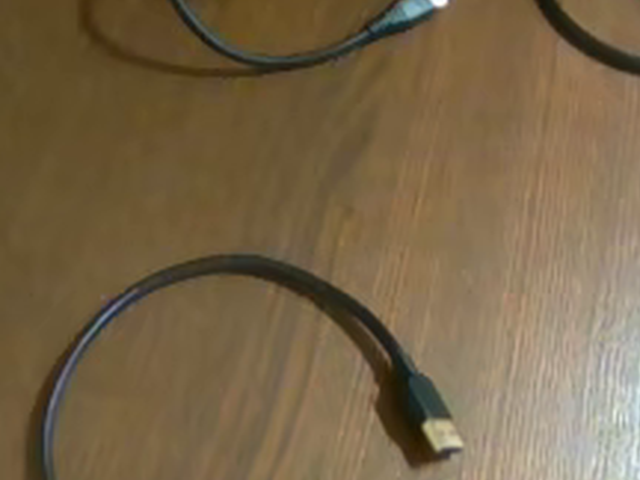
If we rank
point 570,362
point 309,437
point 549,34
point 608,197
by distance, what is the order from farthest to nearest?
point 549,34, point 608,197, point 570,362, point 309,437

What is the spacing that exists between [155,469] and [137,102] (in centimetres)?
19.1

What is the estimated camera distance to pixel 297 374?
38.0 centimetres

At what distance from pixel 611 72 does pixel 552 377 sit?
173 millimetres

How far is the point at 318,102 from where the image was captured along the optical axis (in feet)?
1.539

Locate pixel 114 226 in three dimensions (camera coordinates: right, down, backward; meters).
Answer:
(-0.091, -0.006, -0.417)

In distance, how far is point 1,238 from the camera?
410 millimetres

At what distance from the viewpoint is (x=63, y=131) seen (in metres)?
0.450

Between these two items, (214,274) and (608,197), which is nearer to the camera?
(214,274)

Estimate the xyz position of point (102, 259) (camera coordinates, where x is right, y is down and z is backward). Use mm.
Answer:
(-94, 8, -407)

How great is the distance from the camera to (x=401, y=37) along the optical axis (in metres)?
0.500

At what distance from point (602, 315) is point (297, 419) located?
5.10 inches

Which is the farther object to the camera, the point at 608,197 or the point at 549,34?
the point at 549,34

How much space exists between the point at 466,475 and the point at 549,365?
0.059m

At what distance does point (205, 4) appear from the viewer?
1.672 feet

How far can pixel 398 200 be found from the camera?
436mm

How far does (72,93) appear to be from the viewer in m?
0.466

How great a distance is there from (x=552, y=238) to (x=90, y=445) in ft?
0.691

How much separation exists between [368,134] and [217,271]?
103 mm

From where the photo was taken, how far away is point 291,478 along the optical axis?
0.354 metres

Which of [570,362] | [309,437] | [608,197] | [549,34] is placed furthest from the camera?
[549,34]

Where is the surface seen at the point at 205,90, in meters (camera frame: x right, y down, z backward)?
(-0.057, -0.073, -0.471)
